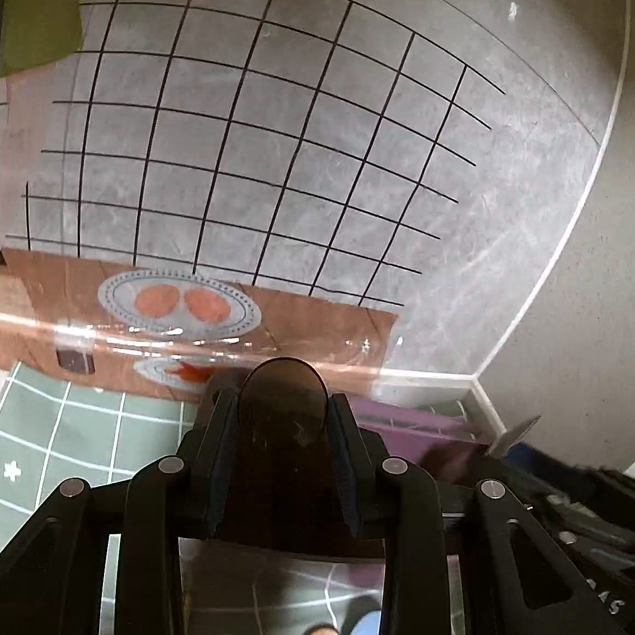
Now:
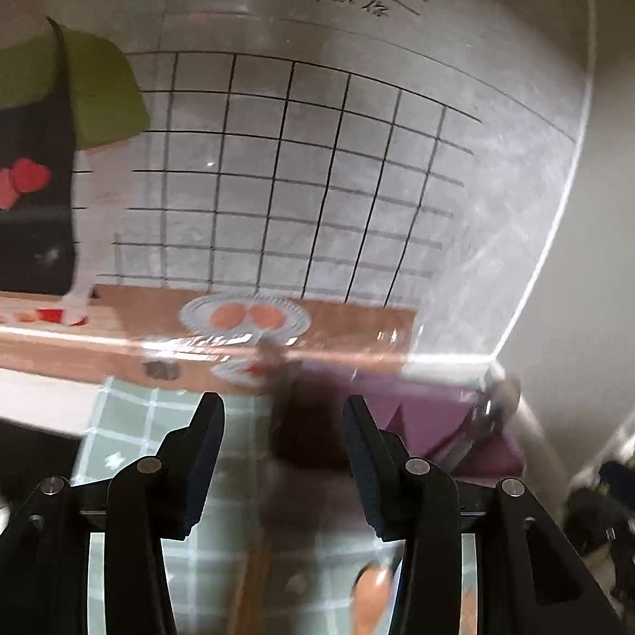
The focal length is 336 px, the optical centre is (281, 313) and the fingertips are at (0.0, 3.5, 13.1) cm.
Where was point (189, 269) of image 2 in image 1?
[109, 234]
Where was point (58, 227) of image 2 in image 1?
out of view
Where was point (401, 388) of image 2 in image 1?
[367, 407]
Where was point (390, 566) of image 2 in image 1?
[341, 632]
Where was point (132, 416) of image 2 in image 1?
[38, 415]
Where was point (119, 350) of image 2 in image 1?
[28, 332]
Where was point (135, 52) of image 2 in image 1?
out of view
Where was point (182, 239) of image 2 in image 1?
[103, 194]
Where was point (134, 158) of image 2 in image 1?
[57, 86]
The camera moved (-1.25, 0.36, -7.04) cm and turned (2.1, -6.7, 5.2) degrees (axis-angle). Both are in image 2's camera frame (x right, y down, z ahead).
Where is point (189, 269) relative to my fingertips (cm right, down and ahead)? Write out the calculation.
In image 1: (109, 234)
Lens distortion: too large to triangulate
Depth by eye ~ 27.0 cm
Right of the camera ~ -7.7 cm
Down from the camera ~ -3.7 cm
Offset = (right, down, depth) - fingertips = (-7.7, -3.7, 27.0) - (0.0, 3.5, 13.1) = (-7.7, -7.2, 13.9) cm
Would closing now pinch that exact spot? no
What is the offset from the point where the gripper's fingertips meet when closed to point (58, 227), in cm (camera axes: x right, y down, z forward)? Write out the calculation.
In image 1: out of view, so can't triangulate
Depth by eye ~ 23.3 cm
Right of the camera ~ -19.0 cm
Down from the camera ~ -7.3 cm
Offset = (right, down, depth) - fingertips = (-19.0, -7.3, 23.3) - (0.0, 3.5, 13.1) = (-19.0, -10.8, 10.2) cm
Would closing now pinch that exact spot? no
